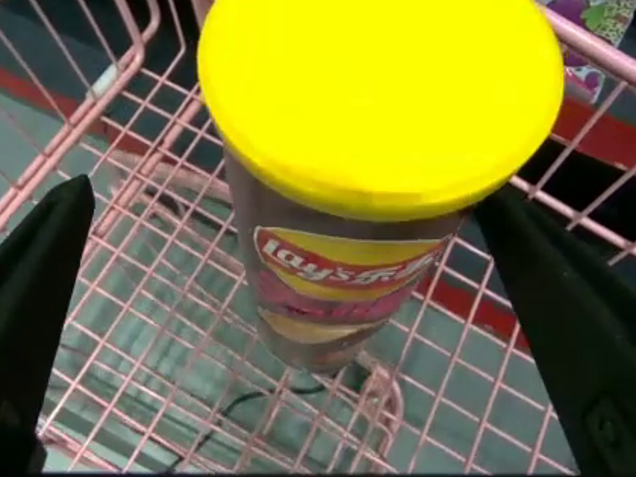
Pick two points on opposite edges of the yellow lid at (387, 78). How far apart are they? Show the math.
Actual size ≈ 6.8 cm
Opposite edges: (200, 78), (562, 78)
Apparent size = 562 - 200 = 362 px
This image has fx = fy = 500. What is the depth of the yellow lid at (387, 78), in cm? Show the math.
Distance = focal length · actual size / apparent size = 500 · 6.8 / 362 = 9.4 cm
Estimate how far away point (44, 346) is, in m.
0.099
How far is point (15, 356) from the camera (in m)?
0.086
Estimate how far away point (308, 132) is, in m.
0.089
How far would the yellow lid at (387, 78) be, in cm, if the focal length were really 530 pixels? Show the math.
Distance = focal length · actual size / apparent size = 530 · 6.8 / 362 = 10.0 cm
